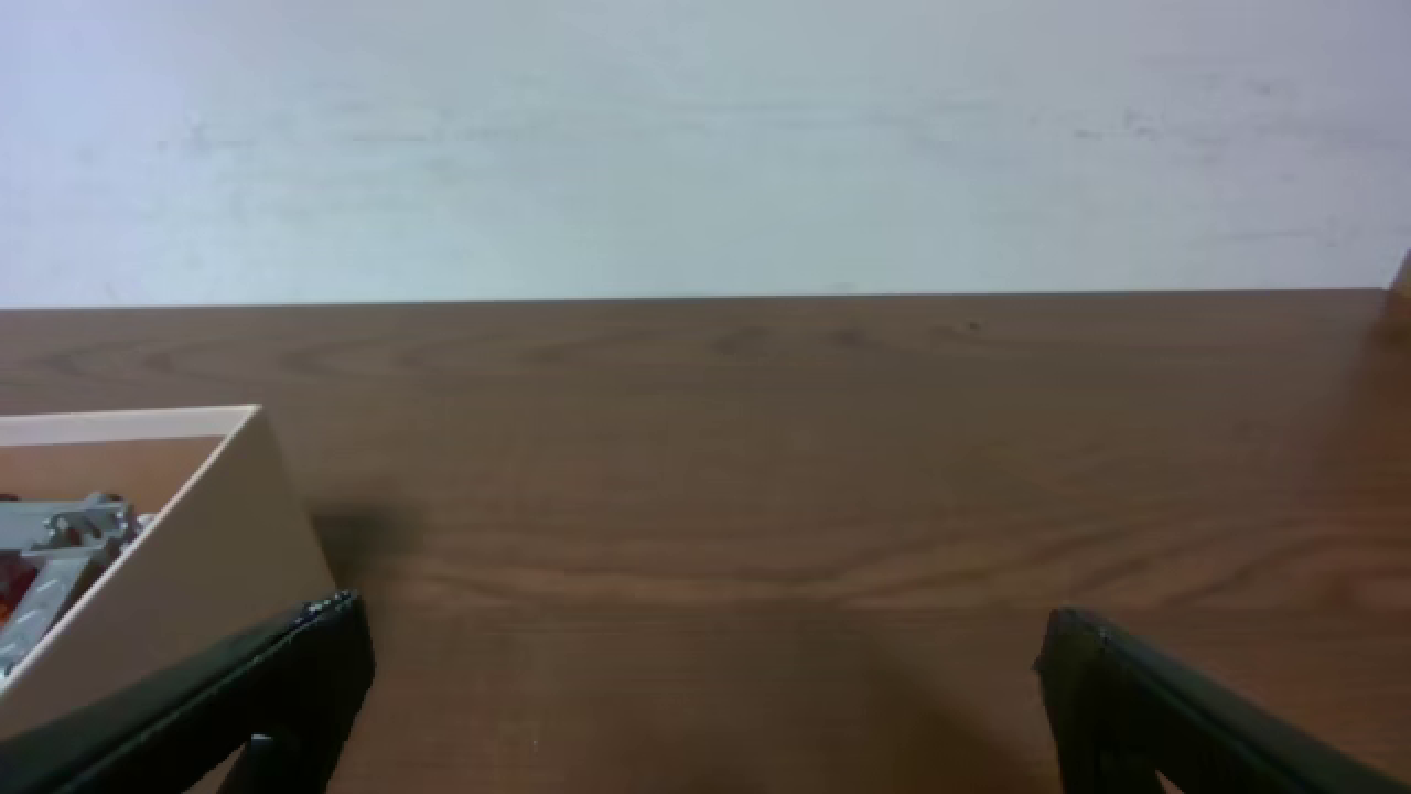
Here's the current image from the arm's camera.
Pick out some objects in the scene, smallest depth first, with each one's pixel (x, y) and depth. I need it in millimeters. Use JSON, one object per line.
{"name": "gray metal part", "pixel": [60, 581], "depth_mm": 225}
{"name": "gray metal part", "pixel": [100, 510], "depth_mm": 242}
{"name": "white box", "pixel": [230, 545], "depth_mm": 258}

